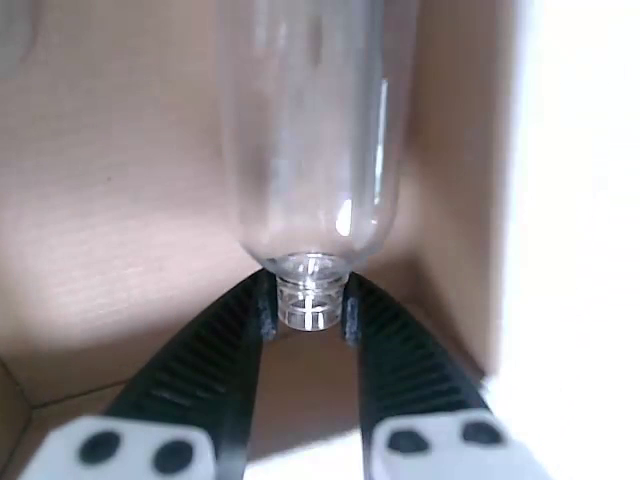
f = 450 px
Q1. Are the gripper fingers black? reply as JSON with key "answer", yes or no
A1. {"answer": "yes"}

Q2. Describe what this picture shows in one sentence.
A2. A gripper with two black fingers is at the neck of a clear, transparent bottle inside a brown cardboard box, with a bright white area to the right.

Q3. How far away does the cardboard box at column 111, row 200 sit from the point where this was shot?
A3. 5.4in.

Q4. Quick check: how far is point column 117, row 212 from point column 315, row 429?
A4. 3.5in.

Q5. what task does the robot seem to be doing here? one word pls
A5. Grasping

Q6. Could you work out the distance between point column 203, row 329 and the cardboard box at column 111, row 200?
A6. 2.3in.

